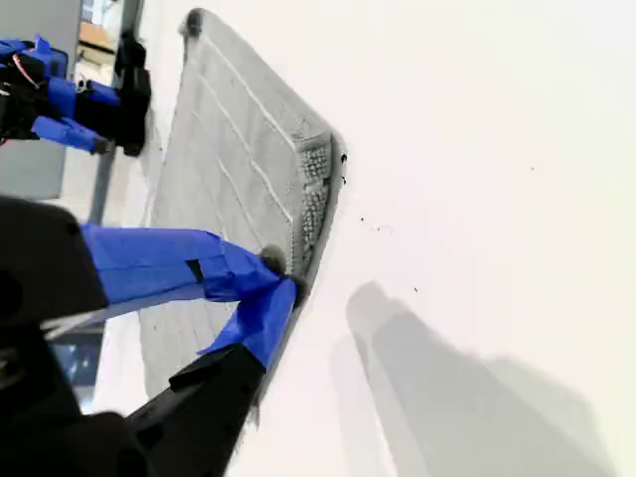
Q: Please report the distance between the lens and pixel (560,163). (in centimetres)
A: 9.8 cm
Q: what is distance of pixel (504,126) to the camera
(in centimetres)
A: 11.0 cm
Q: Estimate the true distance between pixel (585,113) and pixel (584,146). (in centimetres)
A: 0.7 cm
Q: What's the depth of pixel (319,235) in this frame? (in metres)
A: 0.176 m
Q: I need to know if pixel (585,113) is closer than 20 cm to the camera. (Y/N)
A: Y
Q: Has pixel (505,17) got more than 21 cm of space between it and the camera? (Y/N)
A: N
